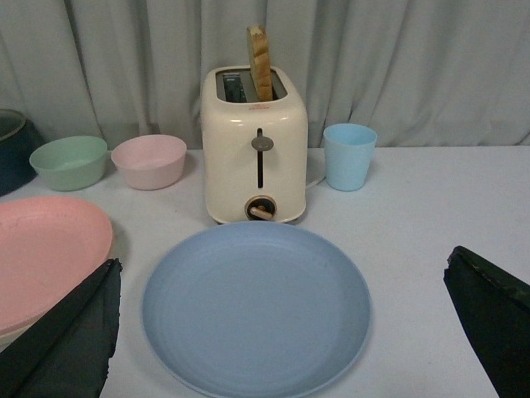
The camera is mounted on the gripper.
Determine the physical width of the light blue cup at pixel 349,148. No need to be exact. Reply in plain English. Probably around 6 centimetres.
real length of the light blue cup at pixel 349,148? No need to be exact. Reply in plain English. Around 10 centimetres, longest side.
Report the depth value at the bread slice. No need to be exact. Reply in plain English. Approximately 50 centimetres.
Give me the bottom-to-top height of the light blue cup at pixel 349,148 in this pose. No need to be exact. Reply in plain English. It's 8 centimetres tall.
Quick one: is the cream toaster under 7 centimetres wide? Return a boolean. False
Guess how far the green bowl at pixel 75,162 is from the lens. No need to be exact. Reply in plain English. Depth: 69 centimetres.
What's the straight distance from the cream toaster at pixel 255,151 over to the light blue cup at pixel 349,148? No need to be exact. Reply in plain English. ~16 centimetres
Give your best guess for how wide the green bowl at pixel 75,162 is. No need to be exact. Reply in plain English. Best guess: 11 centimetres.
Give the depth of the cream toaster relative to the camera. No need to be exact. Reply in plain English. Close to 46 centimetres.
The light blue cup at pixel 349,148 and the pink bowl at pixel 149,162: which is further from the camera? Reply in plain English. The pink bowl lies farther out.
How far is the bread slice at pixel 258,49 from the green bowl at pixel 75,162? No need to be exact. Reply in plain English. 39 centimetres
